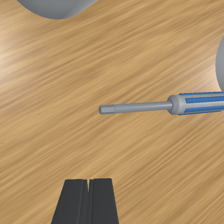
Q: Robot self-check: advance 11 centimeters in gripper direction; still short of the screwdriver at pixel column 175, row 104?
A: no
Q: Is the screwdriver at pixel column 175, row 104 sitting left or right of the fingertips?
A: right
